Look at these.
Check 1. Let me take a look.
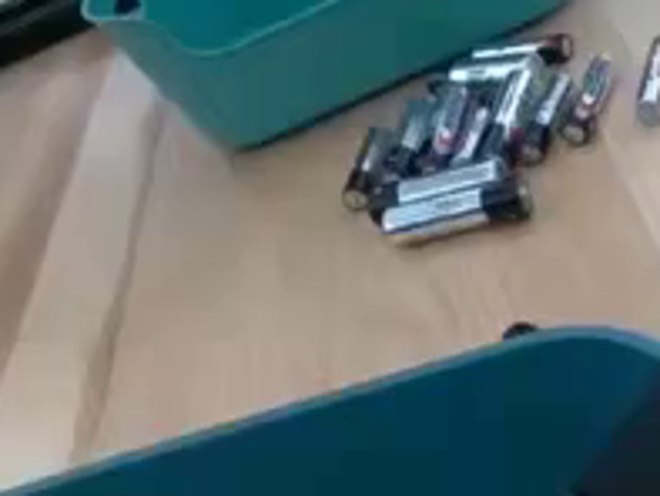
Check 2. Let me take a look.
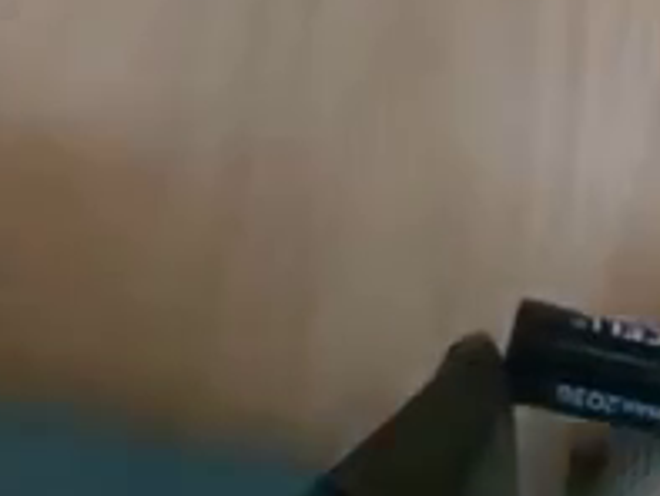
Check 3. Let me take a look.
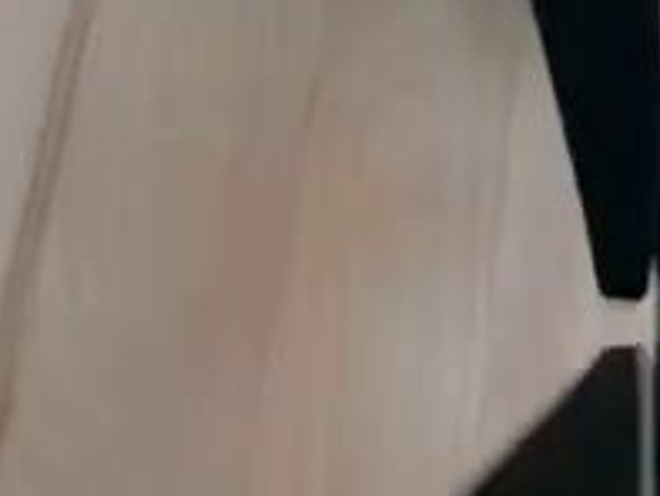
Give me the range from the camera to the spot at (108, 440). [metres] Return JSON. {"result_m": 0.233}
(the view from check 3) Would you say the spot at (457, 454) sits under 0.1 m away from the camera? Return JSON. {"result": false}
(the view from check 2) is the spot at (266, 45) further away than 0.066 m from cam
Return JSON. {"result": true}
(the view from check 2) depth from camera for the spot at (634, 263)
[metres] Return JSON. {"result_m": 0.156}
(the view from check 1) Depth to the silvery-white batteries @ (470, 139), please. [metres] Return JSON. {"result_m": 0.391}
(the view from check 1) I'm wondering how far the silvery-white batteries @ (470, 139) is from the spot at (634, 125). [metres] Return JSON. {"result_m": 0.061}
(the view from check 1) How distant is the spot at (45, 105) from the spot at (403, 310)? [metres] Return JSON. {"result_m": 0.373}
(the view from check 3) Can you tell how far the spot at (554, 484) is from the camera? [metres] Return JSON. {"result_m": 0.073}
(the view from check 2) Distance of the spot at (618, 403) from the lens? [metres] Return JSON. {"result_m": 0.091}
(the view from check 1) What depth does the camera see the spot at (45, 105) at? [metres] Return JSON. {"result_m": 0.660}
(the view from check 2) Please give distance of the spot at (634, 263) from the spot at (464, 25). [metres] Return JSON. {"result_m": 0.044}
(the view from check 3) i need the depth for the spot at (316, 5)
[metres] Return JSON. {"result_m": 0.252}
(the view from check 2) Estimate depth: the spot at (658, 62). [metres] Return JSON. {"result_m": 0.141}
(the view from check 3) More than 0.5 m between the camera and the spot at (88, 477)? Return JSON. {"result": false}
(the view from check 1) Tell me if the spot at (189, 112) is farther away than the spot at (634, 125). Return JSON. {"result": true}
